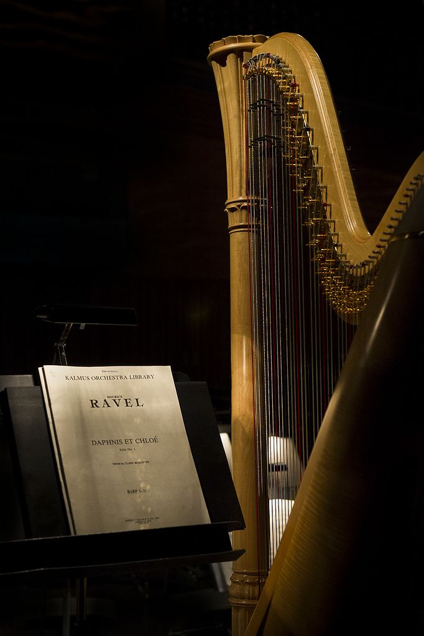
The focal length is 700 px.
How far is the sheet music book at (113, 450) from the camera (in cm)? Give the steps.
Opposite edges: (108, 366), (140, 529)
Physical size ~ 28.5 cm
Apparent size = sqrt((140 - 108)**2 + (529 - 366)**2) = 166 px
Depth = focal length * physical size / apparent size = 700 * 28.5 / 166 = 120.2 cm
